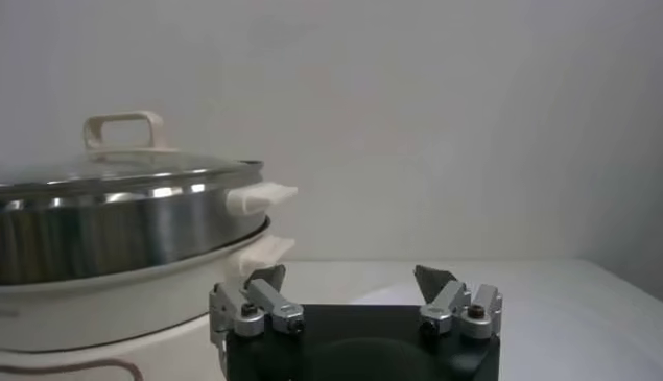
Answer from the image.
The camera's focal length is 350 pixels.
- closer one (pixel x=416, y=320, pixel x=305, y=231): pixel x=416, y=320
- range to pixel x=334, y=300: 52.8 cm
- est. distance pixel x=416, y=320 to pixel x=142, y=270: 21.8 cm
